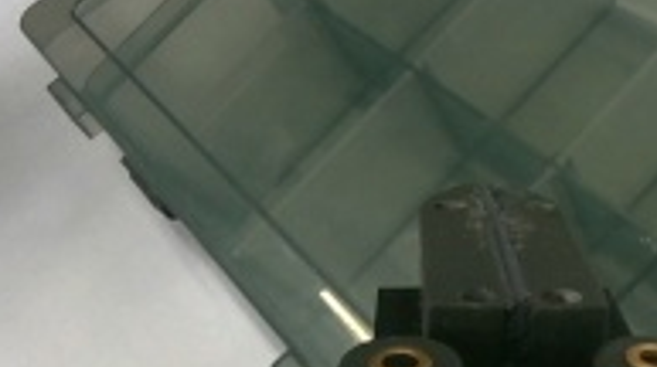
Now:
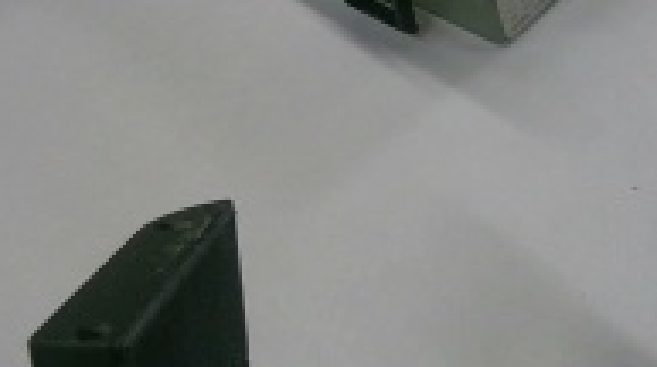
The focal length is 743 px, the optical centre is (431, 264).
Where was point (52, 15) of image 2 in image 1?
[63, 329]
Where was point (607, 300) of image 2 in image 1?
out of view
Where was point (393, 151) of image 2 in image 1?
out of view
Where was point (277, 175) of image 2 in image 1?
out of view
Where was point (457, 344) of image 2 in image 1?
out of view
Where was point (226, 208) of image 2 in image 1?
on the gripper
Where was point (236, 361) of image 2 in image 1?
on the gripper
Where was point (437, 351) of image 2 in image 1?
out of view
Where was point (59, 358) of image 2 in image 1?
on the gripper
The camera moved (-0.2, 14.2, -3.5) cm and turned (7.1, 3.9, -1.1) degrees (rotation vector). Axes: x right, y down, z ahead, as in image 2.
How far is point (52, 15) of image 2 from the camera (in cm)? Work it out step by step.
Match in image 1: (63, 329)
Lens distortion: small
Corrected for the turn = (63, 329) rotated by (-7.1, -3.9, 1.1) degrees = (-12, 420)
Parallax in y = 420 - 15 = 405 px
Pixels from centre = 420 - 264 = 156 px
Depth = (focal length · move down - pixels from centre · move ahead) / parallax = (743 · 14.2 - 156 · (-3.5)) / 405 = (10550.6 - (-546)) / 405 = 11096.6 / 405 = 27.4 cm
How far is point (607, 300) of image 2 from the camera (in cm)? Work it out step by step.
Match in image 1: out of view, so can't triangulate
Depth by eye ≈ 14.4 cm
